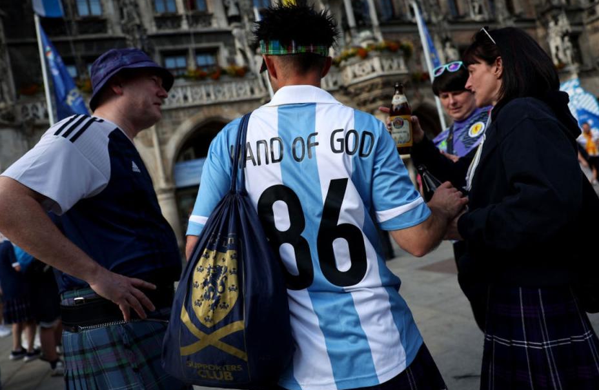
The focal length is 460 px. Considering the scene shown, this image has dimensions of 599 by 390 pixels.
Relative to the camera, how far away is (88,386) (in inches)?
70.2

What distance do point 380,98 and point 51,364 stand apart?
44.9ft

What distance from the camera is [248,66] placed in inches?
687

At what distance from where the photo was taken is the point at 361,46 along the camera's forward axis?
17.1 meters

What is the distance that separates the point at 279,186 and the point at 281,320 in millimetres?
412

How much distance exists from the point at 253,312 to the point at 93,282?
76cm

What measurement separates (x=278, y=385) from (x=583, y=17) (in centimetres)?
3044

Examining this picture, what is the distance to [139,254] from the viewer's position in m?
1.84

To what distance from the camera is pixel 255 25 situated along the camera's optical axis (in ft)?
5.31

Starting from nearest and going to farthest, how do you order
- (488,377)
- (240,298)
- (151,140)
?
(240,298)
(488,377)
(151,140)

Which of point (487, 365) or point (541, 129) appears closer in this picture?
point (541, 129)

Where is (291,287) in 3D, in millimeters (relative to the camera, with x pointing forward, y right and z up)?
(1429, -25, -291)

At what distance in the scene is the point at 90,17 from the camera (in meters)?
16.7

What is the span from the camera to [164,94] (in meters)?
2.19

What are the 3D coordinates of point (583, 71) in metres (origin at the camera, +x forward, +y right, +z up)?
(23.67, 14.73, 6.38)

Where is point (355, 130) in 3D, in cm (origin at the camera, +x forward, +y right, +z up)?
(143, 17, 20)

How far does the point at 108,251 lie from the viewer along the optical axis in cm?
181

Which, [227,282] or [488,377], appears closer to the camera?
[227,282]

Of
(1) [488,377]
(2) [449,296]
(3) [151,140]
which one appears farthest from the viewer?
(3) [151,140]

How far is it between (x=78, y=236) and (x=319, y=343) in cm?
106

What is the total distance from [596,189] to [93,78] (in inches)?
575

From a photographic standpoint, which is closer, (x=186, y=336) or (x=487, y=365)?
(x=186, y=336)

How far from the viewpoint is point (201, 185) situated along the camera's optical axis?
1553 millimetres
